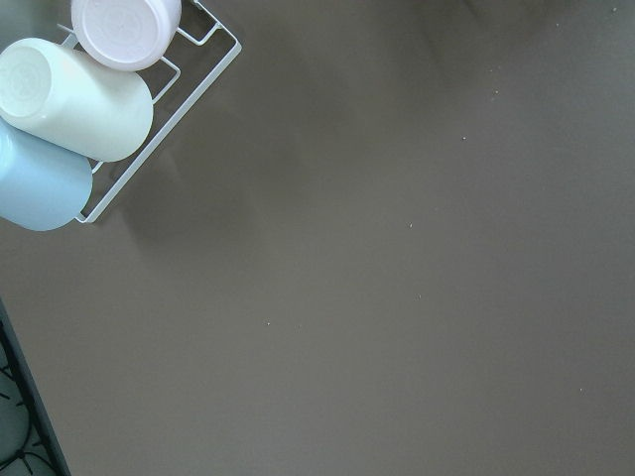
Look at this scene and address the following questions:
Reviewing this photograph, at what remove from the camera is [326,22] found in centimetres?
41.7

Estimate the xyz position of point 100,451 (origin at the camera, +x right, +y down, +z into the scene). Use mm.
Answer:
(-218, 212, 461)

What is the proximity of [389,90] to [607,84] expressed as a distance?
0.609 feet

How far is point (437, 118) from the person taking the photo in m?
0.411

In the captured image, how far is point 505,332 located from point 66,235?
16.77 inches

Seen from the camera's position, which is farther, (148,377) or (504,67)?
(148,377)

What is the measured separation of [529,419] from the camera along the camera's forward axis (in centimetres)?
41.5

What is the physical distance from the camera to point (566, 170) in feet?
1.316

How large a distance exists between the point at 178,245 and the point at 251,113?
0.143 meters

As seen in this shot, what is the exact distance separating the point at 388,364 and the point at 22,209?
0.321 m

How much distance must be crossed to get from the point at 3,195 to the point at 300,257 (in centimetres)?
23.3

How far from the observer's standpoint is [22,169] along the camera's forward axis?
1.001 ft

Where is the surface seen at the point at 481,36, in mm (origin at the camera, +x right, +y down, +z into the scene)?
(143, -179, 403)

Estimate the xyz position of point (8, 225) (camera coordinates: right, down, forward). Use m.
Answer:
(-0.310, -0.015, 0.460)

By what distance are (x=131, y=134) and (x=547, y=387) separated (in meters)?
0.408

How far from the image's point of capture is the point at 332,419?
0.434 metres

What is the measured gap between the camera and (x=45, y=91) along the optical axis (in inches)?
11.17

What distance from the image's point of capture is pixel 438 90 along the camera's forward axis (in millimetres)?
409

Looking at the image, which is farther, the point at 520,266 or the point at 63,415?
the point at 63,415

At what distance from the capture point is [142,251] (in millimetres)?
446
